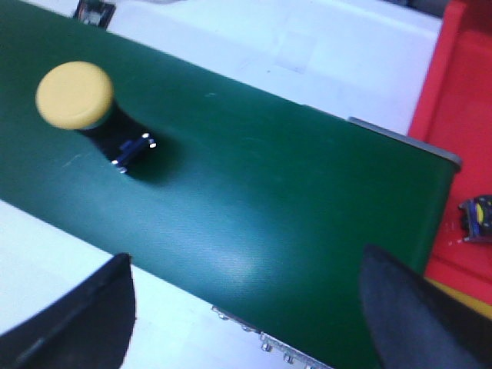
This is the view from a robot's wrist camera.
Horizontal move in the image needed to bring the large yellow button at (74, 95) to the red tray at (453, 113): right.
Pushing the large yellow button at (74, 95) to the red tray at (453, 113) moves it, in depth from the camera, farther
best vertical move in the frame to get away from the large yellow button at (74, 95): down
